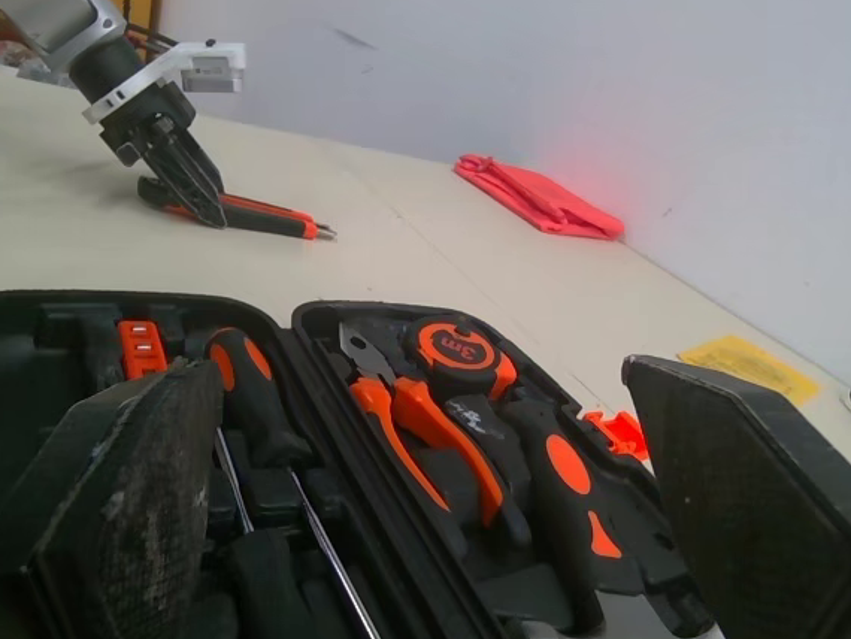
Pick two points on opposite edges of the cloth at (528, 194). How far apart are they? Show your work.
Actual size ≈ 22.6 cm
Edges: (464, 157), (603, 238)
Size in pixels = sqrt((603 - 464)^2 + (238 - 157)^2) = 161 px
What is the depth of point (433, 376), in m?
0.321
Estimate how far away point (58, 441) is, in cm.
6.5
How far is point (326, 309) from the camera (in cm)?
33.9
